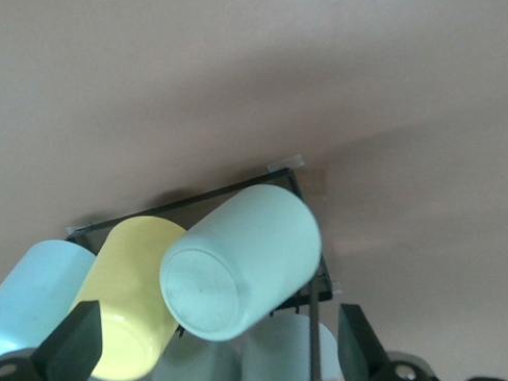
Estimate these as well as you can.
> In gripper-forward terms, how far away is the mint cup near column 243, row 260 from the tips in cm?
around 4.0 cm
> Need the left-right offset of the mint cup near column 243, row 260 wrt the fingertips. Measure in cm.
right 0.8 cm
